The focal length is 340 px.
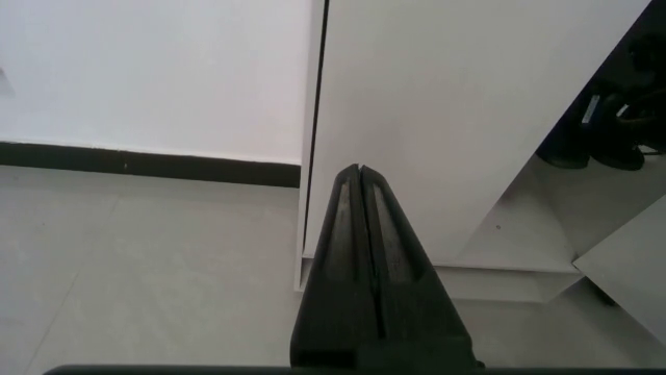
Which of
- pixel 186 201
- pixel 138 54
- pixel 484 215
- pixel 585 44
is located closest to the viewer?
pixel 585 44

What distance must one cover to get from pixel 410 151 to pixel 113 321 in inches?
22.38

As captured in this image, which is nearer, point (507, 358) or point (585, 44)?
point (585, 44)

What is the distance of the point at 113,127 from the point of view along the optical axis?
66.8cm

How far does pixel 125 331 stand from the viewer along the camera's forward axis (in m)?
0.567

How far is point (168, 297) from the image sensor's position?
60.7 centimetres

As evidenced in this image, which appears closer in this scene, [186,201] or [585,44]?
[585,44]

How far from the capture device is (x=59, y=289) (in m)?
0.595

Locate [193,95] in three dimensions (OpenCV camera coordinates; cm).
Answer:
(-25.5, -17.8, 62.0)

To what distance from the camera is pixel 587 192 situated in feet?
1.924

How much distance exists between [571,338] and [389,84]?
26.76 inches

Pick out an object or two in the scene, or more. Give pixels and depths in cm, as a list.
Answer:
- pale grey tiled floor (136, 272): 62.6 cm

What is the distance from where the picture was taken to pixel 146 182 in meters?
0.737

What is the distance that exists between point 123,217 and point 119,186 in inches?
3.11

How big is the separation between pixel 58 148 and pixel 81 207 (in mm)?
133

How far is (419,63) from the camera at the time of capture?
29.3 centimetres

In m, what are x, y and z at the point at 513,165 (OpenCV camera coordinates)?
(0.209, -0.031, 0.386)

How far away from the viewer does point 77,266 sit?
620mm
